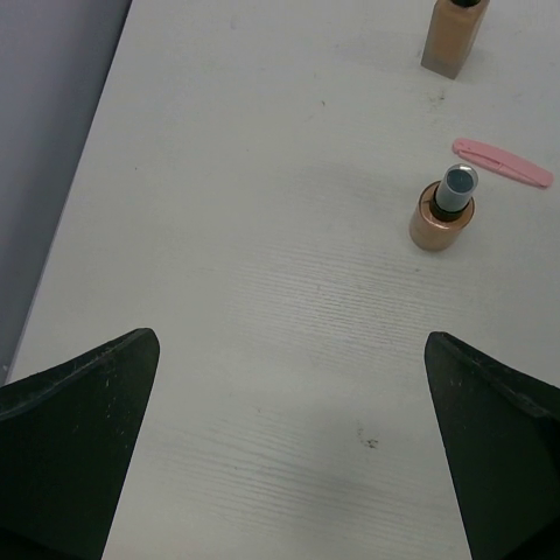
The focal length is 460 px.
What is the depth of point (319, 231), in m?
0.353
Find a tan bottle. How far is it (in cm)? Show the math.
Location: (456, 18)
Edges: (430, 23), (472, 40)
Span in pixels = sqrt((472 - 430)^2 + (40 - 23)^2) = 45 px
Actual span ≈ 3.3 cm
Depth = focal length * actual span / span in pixels = 460 * 3.3 / 45 = 33.7 cm
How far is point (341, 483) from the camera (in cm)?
31.9
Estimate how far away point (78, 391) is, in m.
0.099
